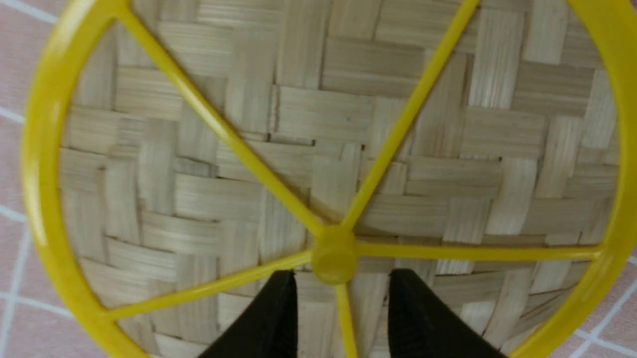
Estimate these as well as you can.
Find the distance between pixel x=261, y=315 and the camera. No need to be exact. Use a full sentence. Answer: In camera coordinates, pixel x=261, y=315 has a depth of 91 millimeters.
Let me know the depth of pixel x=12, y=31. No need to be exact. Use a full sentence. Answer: Pixel x=12, y=31 appears at a camera distance of 144 millimeters.
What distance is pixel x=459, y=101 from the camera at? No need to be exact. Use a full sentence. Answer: From the lens, pixel x=459, y=101 is about 133 millimeters away.
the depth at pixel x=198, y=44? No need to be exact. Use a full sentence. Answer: The camera is separated from pixel x=198, y=44 by 134 millimeters.
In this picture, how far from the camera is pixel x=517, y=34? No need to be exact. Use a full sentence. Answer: As far as I can tell, pixel x=517, y=34 is 128 millimeters from the camera.
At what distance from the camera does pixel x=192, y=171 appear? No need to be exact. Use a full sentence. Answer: The distance between the lens and pixel x=192, y=171 is 141 millimeters.
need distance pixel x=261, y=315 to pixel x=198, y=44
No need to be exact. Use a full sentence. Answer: A straight line from pixel x=261, y=315 to pixel x=198, y=44 would be 84 millimeters long.
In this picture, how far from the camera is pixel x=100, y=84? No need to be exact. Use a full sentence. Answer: Pixel x=100, y=84 is at a depth of 139 millimeters.
